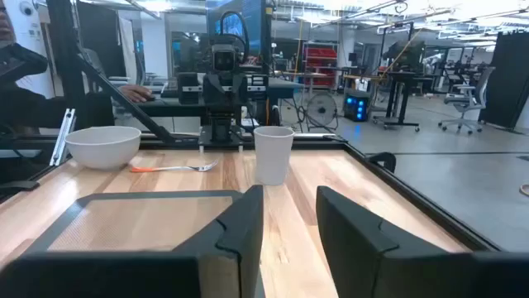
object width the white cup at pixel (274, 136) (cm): 6.7
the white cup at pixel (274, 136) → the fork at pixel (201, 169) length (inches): 8.2
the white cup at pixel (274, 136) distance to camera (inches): 20.1
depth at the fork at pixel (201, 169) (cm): 61.7
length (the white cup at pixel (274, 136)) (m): 0.125
